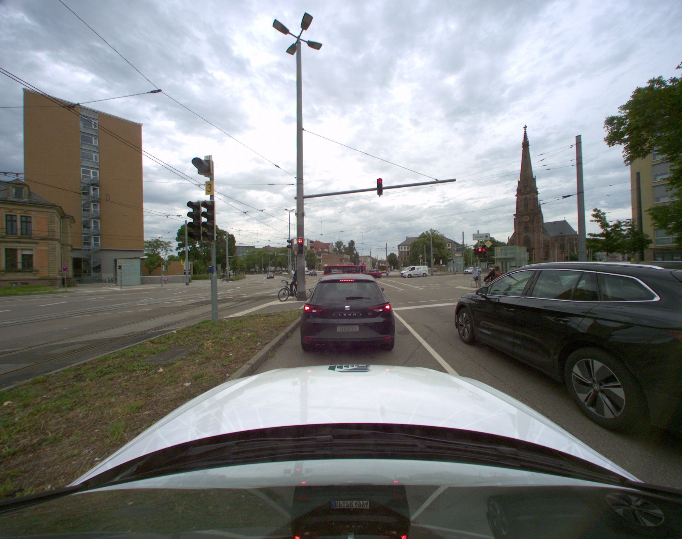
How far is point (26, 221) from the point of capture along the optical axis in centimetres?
3218

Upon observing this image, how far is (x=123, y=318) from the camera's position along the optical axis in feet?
30.8

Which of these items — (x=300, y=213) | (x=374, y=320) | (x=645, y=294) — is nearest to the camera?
(x=645, y=294)

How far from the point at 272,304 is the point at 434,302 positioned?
7503 millimetres

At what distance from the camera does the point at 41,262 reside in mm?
32836

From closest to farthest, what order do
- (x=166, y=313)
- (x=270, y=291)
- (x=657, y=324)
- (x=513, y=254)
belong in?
1. (x=657, y=324)
2. (x=166, y=313)
3. (x=270, y=291)
4. (x=513, y=254)

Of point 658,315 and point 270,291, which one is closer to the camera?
point 658,315

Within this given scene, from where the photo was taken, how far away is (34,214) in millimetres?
32543

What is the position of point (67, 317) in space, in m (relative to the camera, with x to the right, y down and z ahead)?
(-11.44, 1.99, 10.49)

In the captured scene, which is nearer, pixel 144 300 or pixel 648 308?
pixel 648 308

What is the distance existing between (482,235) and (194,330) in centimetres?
1999

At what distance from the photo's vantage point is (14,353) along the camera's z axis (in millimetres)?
5304

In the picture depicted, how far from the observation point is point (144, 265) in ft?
203

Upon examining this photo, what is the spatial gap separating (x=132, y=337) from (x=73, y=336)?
1831 millimetres

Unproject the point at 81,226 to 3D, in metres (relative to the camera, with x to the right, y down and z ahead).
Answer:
(-56.78, -8.81, 54.86)

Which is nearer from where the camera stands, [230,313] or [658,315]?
[658,315]

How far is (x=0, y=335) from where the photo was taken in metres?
7.19

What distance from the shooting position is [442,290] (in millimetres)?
19400

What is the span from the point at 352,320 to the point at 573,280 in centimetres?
295

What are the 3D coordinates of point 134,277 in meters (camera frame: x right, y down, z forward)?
(-34.20, 1.52, 41.26)

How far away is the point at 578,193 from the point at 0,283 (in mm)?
59138

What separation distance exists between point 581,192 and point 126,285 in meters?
56.5

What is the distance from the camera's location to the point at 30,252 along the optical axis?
32.4 metres
